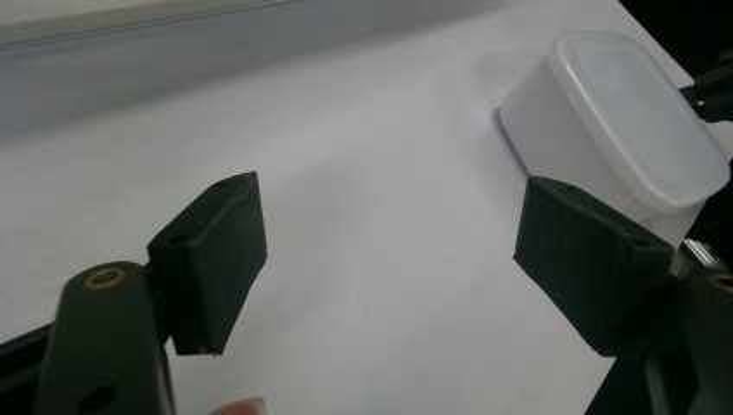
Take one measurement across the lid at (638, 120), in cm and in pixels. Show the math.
True size ≈ 12.2 cm
Edges: (573, 33), (698, 201)
Size in pixels = √((698 - 573)² + (201 - 33)²) = 209 px
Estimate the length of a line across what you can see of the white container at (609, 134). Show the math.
True size ≈ 11.0 cm
Edges: (548, 56), (664, 213)
Size in pixels = √((664 - 548)² + (213 - 56)²) = 195 px
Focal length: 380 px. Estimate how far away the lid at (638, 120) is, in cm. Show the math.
Distance = focal length × true size / size in pixels = 380 × 12.2 / 209 = 22.2 cm
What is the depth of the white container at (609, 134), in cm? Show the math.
Distance = focal length × true size / size in pixels = 380 × 11.0 / 195 = 21.4 cm
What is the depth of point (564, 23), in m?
0.386
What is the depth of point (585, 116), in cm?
21.3
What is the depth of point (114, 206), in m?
0.152
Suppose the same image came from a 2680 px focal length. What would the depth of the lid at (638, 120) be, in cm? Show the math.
Distance = focal length × true size / size in pixels = 2680 × 12.2 / 209 = 156.4 cm
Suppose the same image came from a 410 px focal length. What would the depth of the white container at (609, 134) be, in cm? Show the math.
Distance = focal length × true size / size in pixels = 410 × 11.0 / 195 = 23.1 cm
